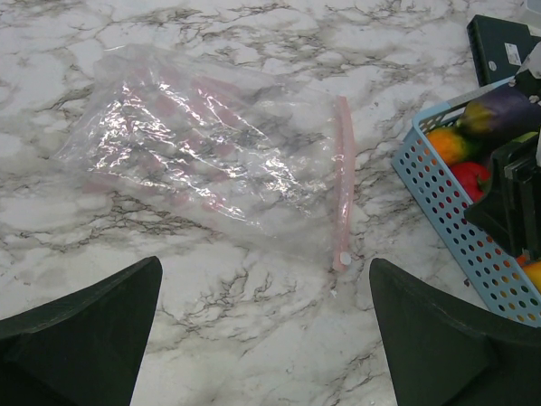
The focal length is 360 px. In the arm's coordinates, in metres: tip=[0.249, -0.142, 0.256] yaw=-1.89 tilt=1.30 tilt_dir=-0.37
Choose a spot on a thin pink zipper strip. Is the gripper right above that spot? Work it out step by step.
Thin pink zipper strip: at (344, 181)
Spot straight below the gripper: (234, 334)
Gap right in the image ~ 0.130 m
Gap up in the image ~ 0.192 m
Image right, in the arm's axes = (cos(yaw), sin(yaw)) = (cos(-1.89), sin(-1.89)) = (-0.314, -0.949)
Image up, in the arm's axes = (-sin(yaw), cos(yaw)) = (0.949, -0.314)
Move = gap right * image right + gap up * image up = 0.130 * (-0.314, -0.949) + 0.192 * (0.949, -0.314) = (0.141, -0.184) m
New position = tip + move = (0.249, -0.142) + (0.141, -0.184) = (0.390, -0.326) m
Length of the move = sqrt(0.141**2 + (-0.184)**2) = 0.232 m
Lined up (within 0.02 m)? 0.232 >= 0.02, so no
